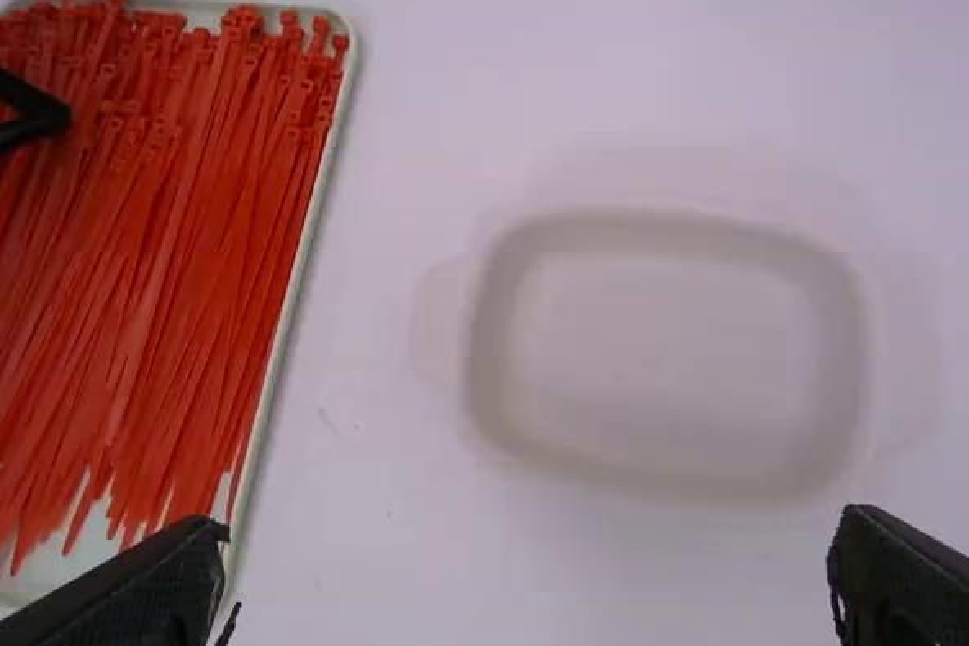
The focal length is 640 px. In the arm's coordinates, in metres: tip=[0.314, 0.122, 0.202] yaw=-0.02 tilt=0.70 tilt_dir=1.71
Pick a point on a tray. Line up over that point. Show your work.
Tray: pixel (246, 272)
Going straight down, the gripper lands at: (595, 492)
Gap right in the picture ~ -0.193 m
Gap up in the picture ~ 0.122 m
Picture right, in the arm's axes = (cos(yaw), sin(yaw)) = (cos(-0.02), sin(-0.02)) = (1.000, -0.020)
Picture up, in the arm's axes = (-sin(yaw), cos(yaw)) = (0.020, 1.000)
Move = gap right * picture right + gap up * picture up = -0.193 * (1.000, -0.020) + 0.122 * (0.020, 1.000) = (-0.191, 0.126) m
Goal = tip + move = (0.314, 0.122) + (-0.191, 0.126) = (0.123, 0.248) m
Distance to move = sqrt((-0.191)**2 + 0.126**2) = 0.229 m
Already lined up (within 0.02 m)? 0.229 >= 0.02, so no
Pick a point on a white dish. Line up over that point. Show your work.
White dish: pixel (663, 344)
Going straight down, the gripper lands at: (595, 492)
Gap right in the picture ~ 0.038 m
Gap up in the picture ~ 0.074 m
Picture right, in the arm's axes = (cos(yaw), sin(yaw)) = (cos(-0.02), sin(-0.02)) = (1.000, -0.020)
Picture up, in the arm's axes = (-sin(yaw), cos(yaw)) = (0.020, 1.000)
Move = gap right * picture right + gap up * picture up = 0.038 * (1.000, -0.020) + 0.074 * (0.020, 1.000) = (0.039, 0.073) m
Goal = tip + move = (0.314, 0.122) + (0.039, 0.073) = (0.353, 0.195) m
Distance to move = sqrt(0.039**2 + 0.073**2) = 0.083 m
Already lined up (within 0.02 m)? 0.083 >= 0.02, so no
